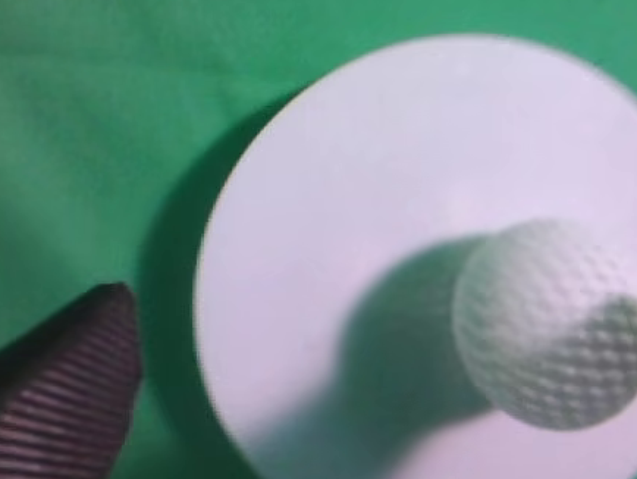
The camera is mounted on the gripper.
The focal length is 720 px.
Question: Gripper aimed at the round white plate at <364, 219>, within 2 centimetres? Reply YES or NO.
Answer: YES.

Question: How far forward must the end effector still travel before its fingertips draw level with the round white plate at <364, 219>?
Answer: 2.1 inches.

